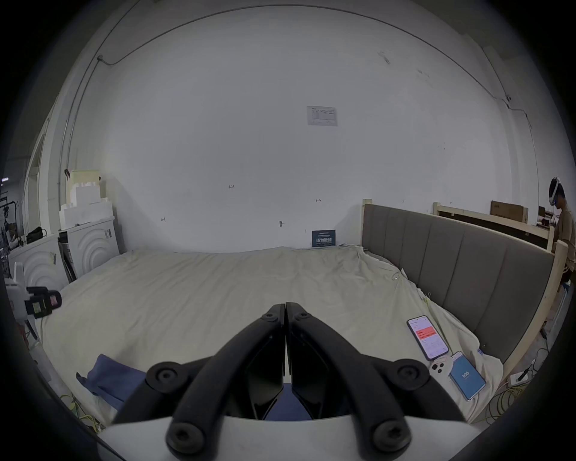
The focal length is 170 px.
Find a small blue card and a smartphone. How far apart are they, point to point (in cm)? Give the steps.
Small blue card: pixel (321, 237), depth ≈ 123.7 cm
Smartphone: pixel (418, 330), depth ≈ 34.5 cm
Offset in the image plane ≈ 28.0 cm
Depth offset = 123.7 − 34.5 = 89.2 cm
Straight-line distance = √(offset in the image plane² + depth offset²) = √(28.0² + 89.2²) = 93.5 cm
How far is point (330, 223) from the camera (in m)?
1.218
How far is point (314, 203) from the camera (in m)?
1.186
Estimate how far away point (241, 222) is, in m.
1.195
